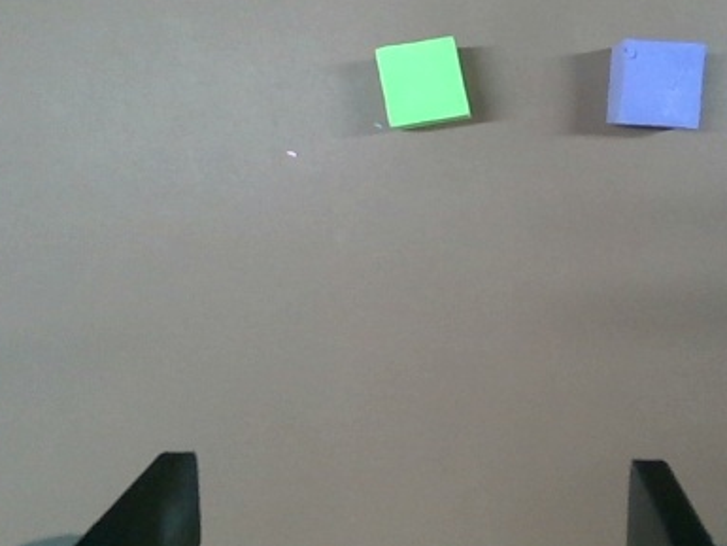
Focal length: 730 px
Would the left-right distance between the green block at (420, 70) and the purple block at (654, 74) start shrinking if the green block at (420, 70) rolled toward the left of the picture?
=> No.
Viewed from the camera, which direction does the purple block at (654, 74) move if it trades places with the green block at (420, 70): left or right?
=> Left.
